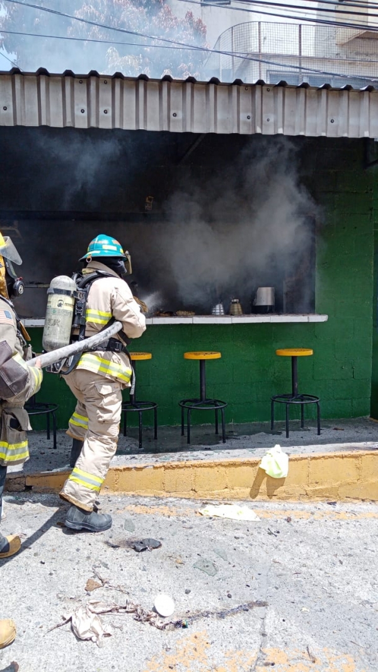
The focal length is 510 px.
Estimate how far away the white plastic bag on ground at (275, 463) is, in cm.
493.4
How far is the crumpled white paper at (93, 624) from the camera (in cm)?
287.5
